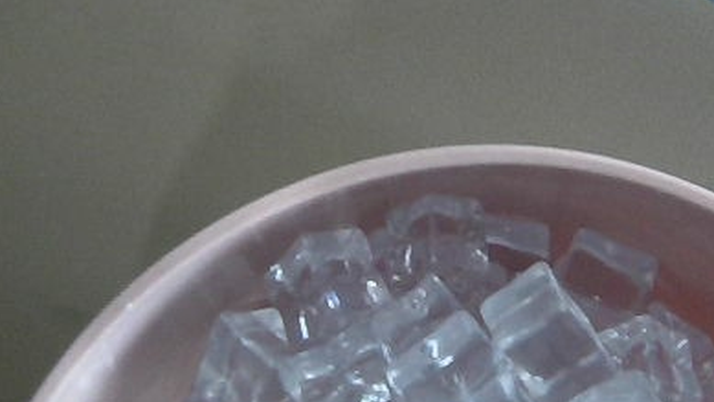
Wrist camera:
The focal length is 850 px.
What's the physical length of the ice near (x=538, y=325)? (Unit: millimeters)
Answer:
28
